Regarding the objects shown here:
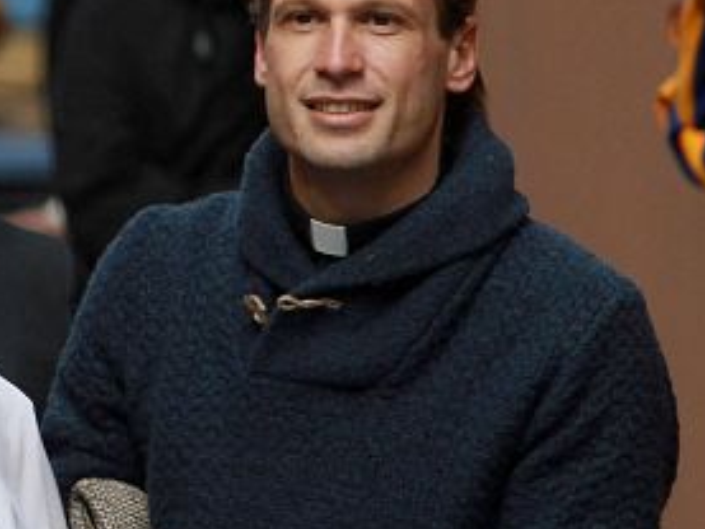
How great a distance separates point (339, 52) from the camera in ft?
31.0

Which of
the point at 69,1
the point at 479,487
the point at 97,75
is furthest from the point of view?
the point at 69,1

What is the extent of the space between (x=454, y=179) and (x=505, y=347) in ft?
0.96

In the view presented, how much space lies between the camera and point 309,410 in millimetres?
9500

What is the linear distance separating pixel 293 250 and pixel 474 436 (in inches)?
18.5

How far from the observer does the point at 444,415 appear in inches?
368

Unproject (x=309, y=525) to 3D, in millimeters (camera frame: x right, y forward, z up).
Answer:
(-49, 9420, -298)

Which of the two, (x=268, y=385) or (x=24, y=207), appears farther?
(x=24, y=207)

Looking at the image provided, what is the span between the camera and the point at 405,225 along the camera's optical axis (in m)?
9.52

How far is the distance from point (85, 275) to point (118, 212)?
233 millimetres

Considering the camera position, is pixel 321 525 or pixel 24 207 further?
pixel 24 207

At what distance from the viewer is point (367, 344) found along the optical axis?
9.46 m

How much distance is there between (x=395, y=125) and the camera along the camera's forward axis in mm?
9492

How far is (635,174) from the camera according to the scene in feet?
50.6

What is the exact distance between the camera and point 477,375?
369 inches

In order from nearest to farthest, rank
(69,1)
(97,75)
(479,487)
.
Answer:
(479,487) < (97,75) < (69,1)

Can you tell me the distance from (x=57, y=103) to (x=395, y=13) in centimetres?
545

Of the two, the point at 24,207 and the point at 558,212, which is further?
the point at 24,207

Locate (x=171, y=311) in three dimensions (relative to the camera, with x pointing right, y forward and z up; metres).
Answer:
(-0.21, 9.79, -0.06)

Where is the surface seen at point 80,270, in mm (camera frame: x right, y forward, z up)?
(-431, 13057, -10)

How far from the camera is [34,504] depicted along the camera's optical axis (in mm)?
9280

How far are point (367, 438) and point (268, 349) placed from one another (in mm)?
229

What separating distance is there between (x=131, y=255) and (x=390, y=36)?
608 mm
